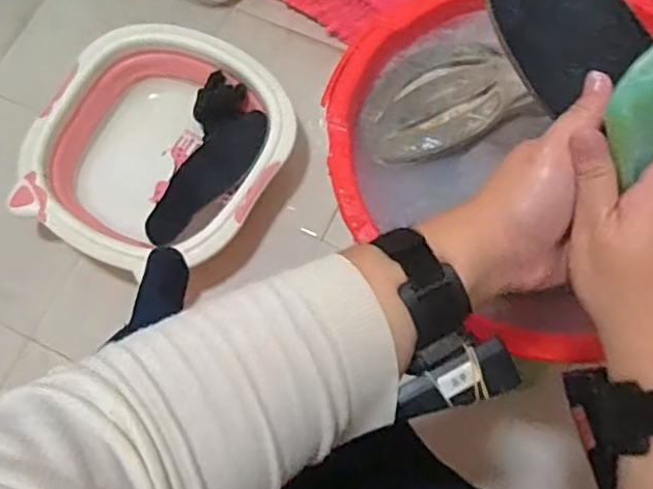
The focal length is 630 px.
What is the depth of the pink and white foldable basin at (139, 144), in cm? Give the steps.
Endpoints: (228, 42), (83, 253)
True size ≈ 36.1 cm
Size in pixels = √((228 - 83)² + (253 - 42)²) = 256 px
Depth = focal length · true size / size in pixels = 630 · 36.1 / 256 = 88.8 cm
